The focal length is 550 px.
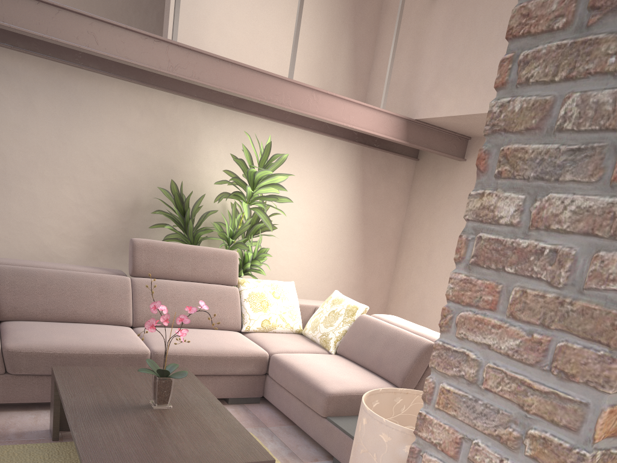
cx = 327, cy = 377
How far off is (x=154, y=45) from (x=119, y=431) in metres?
2.78

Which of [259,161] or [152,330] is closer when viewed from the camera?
[152,330]

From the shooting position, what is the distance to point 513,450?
3.22 ft

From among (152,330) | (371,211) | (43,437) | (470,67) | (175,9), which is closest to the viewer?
(152,330)

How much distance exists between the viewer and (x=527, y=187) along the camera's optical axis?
96 cm

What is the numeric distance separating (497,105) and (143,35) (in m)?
3.39

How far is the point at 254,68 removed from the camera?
12.8 ft

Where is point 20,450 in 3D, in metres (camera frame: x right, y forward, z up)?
(-1.46, 2.60, -0.35)

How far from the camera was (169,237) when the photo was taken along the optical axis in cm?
453

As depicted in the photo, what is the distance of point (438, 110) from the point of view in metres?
4.45

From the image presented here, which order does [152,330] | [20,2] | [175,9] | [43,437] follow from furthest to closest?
1. [175,9]
2. [20,2]
3. [43,437]
4. [152,330]

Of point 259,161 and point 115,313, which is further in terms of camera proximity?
point 259,161

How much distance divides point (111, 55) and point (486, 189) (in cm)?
337

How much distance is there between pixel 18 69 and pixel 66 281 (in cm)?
166

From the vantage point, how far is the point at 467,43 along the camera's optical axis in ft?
13.7

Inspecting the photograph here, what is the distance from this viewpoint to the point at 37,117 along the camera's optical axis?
3964 mm

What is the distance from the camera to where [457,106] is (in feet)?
14.0

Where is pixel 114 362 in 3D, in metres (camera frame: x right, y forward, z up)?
(-1.23, 3.17, 0.09)

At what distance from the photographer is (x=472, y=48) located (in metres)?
4.14

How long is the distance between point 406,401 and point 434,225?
4.17 meters

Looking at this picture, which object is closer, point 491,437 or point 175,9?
point 491,437

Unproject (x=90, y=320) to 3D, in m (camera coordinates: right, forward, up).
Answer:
(-1.53, 3.52, 0.37)

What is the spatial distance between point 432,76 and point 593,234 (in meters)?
4.33
